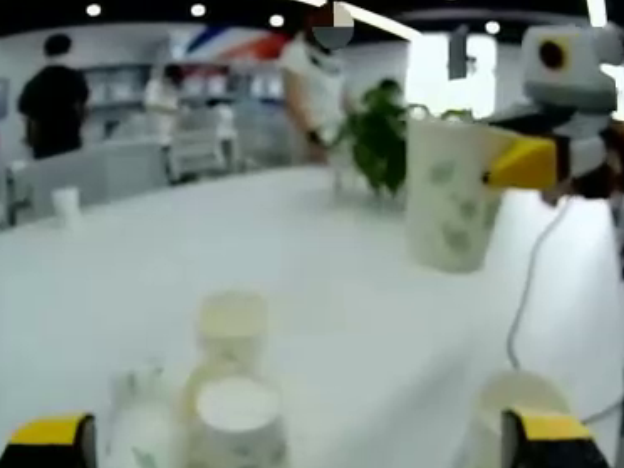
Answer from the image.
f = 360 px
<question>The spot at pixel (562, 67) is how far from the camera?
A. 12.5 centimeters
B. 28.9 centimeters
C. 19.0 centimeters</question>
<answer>C</answer>
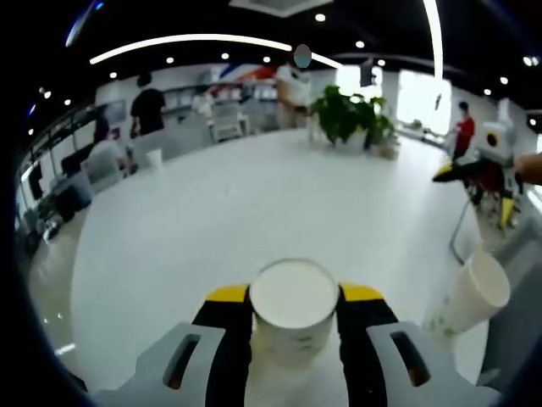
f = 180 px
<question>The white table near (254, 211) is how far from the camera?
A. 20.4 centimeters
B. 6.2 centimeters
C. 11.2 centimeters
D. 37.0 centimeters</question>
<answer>D</answer>
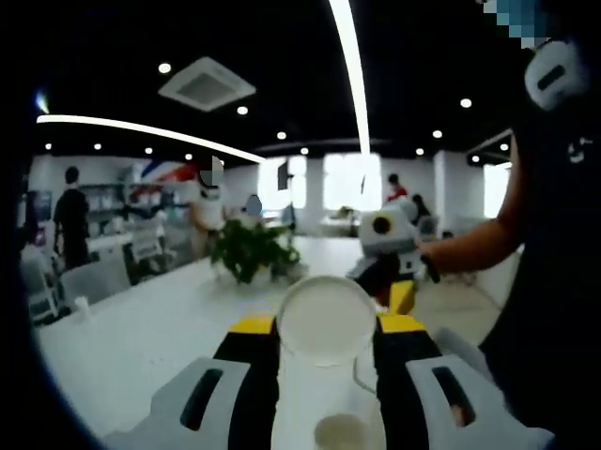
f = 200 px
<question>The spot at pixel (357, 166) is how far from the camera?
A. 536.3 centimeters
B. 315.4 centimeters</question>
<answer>A</answer>
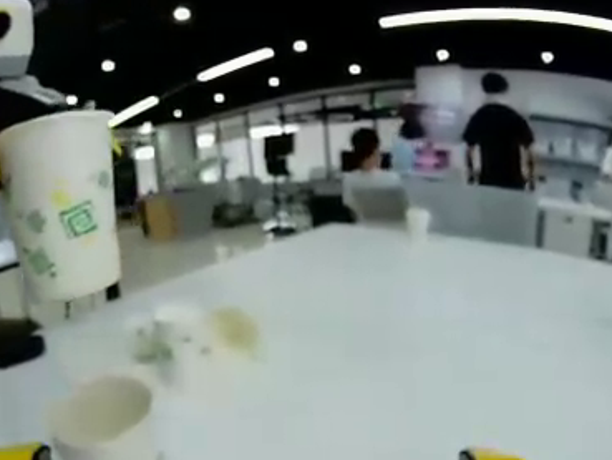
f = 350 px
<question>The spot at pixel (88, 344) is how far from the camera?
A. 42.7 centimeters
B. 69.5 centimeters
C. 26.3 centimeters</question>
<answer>A</answer>
